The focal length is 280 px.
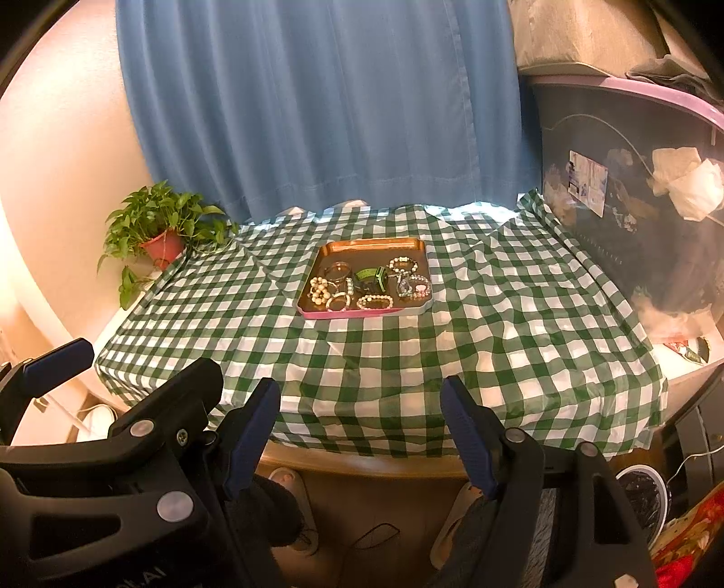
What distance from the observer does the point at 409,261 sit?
592 millimetres

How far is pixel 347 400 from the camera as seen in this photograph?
36.7 cm

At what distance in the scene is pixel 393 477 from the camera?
703 mm

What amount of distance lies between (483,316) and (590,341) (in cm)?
20.4

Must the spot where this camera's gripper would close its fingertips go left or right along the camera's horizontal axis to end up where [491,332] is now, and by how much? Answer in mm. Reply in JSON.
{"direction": "right", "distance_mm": 200}

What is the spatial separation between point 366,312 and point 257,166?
2.032 ft

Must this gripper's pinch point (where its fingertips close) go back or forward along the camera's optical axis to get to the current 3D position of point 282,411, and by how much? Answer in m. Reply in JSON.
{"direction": "forward", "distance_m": 0.244}

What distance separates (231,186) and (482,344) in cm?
85.9

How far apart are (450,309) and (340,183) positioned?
1.859 feet

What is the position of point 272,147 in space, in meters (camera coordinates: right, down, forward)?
(-0.275, -0.499, 0.733)

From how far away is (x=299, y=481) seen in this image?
2.271 feet

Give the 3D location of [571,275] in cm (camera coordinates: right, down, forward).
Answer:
(45.8, -6.9, 47.6)

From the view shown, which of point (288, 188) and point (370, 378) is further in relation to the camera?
point (288, 188)

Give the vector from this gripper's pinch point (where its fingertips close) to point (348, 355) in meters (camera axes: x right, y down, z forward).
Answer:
(-0.021, 0.038, 0.298)

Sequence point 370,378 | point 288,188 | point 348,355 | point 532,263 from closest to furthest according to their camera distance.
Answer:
point 370,378, point 348,355, point 532,263, point 288,188

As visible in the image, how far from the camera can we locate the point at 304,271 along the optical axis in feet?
2.033

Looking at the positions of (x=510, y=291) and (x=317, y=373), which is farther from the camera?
(x=510, y=291)

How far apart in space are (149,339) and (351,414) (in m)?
0.541

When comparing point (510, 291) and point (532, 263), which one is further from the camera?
point (532, 263)

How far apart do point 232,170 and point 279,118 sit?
234 millimetres

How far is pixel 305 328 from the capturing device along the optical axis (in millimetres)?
486

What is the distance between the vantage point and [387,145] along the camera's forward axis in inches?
25.59

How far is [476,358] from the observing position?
0.365 metres

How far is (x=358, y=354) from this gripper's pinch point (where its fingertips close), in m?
0.299

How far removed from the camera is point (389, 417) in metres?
0.340

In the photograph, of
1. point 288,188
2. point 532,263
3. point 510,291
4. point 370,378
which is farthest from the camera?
point 288,188

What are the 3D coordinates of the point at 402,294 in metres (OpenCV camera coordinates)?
(0.076, -0.023, 0.508)
